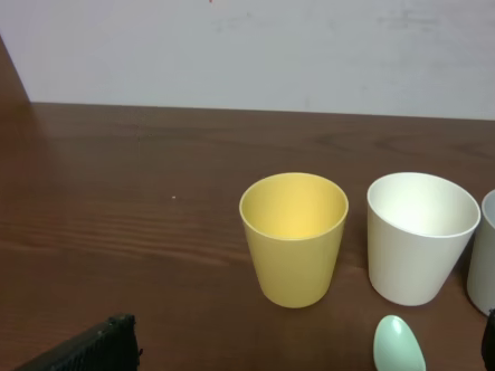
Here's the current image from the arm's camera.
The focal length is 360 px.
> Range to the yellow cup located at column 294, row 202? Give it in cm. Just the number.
29.3
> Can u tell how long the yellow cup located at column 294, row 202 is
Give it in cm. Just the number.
10.1
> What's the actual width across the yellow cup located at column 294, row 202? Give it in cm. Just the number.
6.6
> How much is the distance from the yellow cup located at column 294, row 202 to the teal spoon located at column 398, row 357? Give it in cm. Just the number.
13.5
